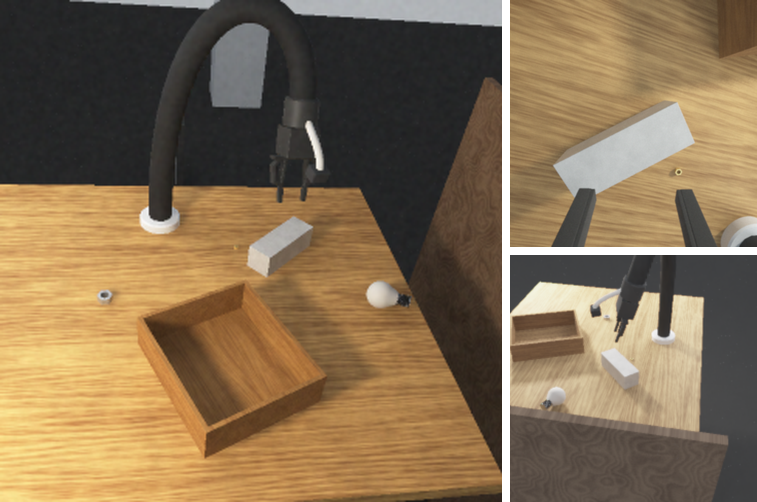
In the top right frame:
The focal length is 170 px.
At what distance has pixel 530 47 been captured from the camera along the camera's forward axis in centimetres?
21.3

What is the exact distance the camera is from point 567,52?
21.7cm

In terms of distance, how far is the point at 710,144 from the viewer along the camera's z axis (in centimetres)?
25.8

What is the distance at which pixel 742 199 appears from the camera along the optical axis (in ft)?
0.923

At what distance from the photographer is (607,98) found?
23.2cm

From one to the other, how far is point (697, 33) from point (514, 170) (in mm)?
317

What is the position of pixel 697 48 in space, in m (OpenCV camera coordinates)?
(0.089, -0.105, 0.230)

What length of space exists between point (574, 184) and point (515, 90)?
143mm

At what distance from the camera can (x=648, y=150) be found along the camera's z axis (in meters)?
0.193

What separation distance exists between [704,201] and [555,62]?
1.016 feet

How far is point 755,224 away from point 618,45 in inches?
14.03

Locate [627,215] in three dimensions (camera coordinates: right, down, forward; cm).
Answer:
(-0.8, 14.7, 26.6)

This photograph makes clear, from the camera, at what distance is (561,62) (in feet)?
0.717

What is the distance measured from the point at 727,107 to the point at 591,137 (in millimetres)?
209

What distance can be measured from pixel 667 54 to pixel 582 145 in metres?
0.166

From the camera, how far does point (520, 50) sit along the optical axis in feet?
0.696

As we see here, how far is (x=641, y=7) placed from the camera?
21.5 centimetres

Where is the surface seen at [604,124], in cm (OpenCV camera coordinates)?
(-4.1, 0.2, 23.8)

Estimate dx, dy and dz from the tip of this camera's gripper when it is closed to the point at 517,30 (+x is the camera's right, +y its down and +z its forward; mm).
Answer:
(-142, -153, 115)
